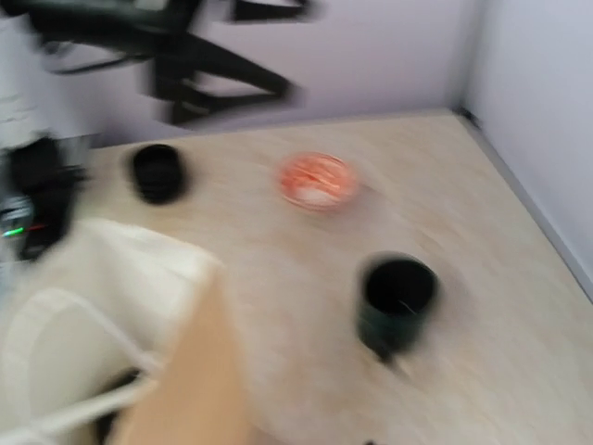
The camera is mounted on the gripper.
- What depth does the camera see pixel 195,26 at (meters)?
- 0.310 m.
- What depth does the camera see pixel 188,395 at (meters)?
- 0.275 m.
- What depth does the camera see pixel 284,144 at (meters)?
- 0.833 m.
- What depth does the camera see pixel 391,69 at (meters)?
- 0.880 m.
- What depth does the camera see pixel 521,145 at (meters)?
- 0.780 m.
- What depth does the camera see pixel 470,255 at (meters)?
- 0.639 m.
